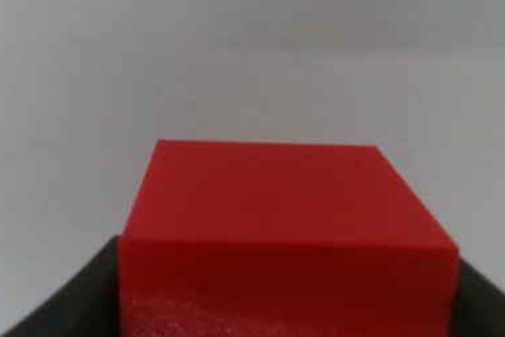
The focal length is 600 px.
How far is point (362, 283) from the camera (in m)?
0.086
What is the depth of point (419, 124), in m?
0.209
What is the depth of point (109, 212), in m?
0.206
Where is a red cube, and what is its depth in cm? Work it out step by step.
Pixel: (285, 242)
Opposite edges: (119, 250), (457, 250)
Apparent size = 457 − 119 = 338 px
Actual size ≈ 5.0 cm
Depth = focal length × actual size / apparent size = 600 × 5.0 / 338 = 8.9 cm
